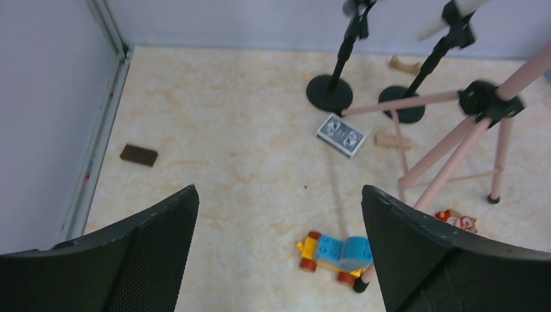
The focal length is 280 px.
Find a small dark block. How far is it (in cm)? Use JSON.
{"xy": [134, 154], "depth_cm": 51.5}
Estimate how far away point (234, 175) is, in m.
0.53
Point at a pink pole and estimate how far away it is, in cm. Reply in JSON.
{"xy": [465, 146], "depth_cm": 32.9}
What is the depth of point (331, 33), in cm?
72.3
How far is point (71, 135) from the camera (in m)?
0.52
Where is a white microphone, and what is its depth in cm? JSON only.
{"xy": [438, 26], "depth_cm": 51.2}
